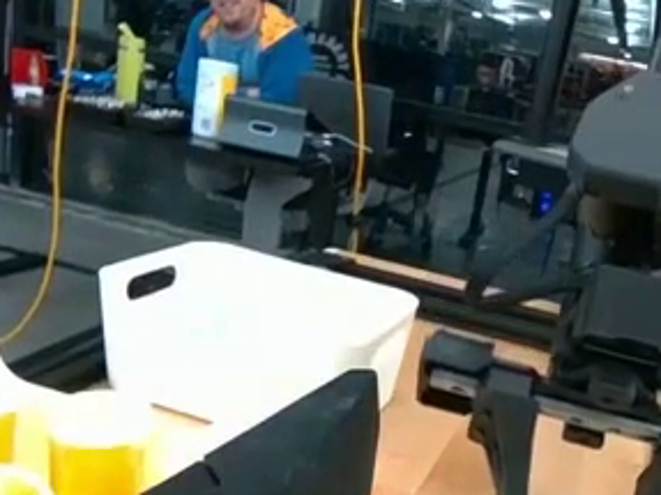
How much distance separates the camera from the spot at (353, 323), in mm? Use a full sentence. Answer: The depth of the spot at (353, 323) is 596 millimetres.
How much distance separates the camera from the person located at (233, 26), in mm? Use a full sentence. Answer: The depth of the person located at (233, 26) is 2649 millimetres.
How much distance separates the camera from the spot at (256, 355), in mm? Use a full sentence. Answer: The depth of the spot at (256, 355) is 626 millimetres.
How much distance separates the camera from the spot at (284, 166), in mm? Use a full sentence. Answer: The depth of the spot at (284, 166) is 2185 millimetres.
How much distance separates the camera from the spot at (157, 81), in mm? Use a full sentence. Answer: The depth of the spot at (157, 81) is 2819 millimetres.
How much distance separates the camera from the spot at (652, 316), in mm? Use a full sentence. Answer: The depth of the spot at (652, 316) is 315 millimetres.
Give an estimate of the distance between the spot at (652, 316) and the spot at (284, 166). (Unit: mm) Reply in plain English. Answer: Straight-line distance, the spot at (652, 316) to the spot at (284, 166): 1906 millimetres.
